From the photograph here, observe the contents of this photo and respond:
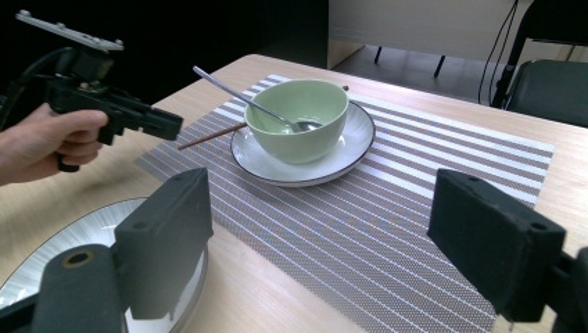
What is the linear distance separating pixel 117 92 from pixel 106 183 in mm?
127

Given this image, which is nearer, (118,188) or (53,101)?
(53,101)

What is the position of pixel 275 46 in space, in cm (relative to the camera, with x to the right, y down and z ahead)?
(-9.0, -58.7, 148.5)

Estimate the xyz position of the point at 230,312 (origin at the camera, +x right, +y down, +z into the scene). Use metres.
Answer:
(-0.053, 0.125, 0.254)

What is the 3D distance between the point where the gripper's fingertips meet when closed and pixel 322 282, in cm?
17.9

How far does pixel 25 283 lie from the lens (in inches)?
10.59

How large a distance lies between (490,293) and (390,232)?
0.221m

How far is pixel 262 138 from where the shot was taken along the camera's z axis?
32.7cm

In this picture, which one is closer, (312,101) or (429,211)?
(429,211)

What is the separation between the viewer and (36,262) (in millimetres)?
279

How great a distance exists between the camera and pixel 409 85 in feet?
5.750

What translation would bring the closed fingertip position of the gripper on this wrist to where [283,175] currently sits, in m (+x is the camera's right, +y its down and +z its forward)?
(-0.021, 0.006, 0.246)

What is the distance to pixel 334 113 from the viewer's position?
0.379 metres

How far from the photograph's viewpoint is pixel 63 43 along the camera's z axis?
101.8 centimetres

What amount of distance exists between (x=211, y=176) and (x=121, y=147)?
0.190 meters

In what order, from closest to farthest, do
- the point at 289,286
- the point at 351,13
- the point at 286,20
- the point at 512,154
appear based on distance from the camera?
1. the point at 289,286
2. the point at 512,154
3. the point at 286,20
4. the point at 351,13

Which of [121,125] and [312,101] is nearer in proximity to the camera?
[121,125]

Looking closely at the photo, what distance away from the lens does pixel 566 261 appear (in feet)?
0.217

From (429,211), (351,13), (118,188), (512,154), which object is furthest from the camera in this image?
(351,13)

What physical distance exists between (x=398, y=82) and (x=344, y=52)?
0.500 metres

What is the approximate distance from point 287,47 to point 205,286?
1.413 metres

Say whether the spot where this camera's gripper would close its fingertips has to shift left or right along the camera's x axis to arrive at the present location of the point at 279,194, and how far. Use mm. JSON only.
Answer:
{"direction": "left", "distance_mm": 25}

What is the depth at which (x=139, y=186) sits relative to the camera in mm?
395

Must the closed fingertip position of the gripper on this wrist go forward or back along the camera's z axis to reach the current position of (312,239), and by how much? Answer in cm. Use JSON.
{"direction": "forward", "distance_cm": 18.4}

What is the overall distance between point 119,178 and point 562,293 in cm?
46.0

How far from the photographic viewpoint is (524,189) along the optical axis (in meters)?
0.304

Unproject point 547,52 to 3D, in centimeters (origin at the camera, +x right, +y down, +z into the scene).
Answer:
(98.7, -44.1, 116.4)
